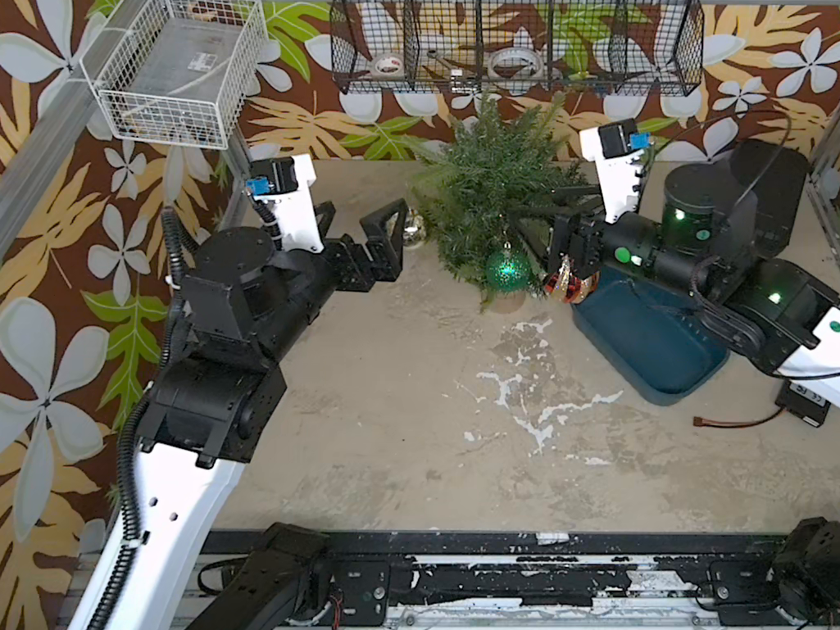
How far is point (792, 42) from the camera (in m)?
1.050
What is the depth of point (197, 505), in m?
0.418
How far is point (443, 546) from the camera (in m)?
0.810
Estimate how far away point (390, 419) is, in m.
0.904
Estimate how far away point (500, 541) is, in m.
0.818
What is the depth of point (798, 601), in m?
0.658
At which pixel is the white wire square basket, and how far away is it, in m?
(179, 64), 0.875 m
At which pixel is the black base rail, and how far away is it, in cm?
(370, 579), 76.4 cm
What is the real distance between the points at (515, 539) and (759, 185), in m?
0.774
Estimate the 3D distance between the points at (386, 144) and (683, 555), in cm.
89.1
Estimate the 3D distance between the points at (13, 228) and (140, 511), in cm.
39.4
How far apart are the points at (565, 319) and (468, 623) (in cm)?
45.0
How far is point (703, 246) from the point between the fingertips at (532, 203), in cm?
20.6
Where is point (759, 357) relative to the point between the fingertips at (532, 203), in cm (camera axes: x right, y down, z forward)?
17.9, 13.2, -15.0
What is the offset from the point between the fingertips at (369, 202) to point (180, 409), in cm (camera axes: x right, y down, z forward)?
-9.5, 16.1, -20.1
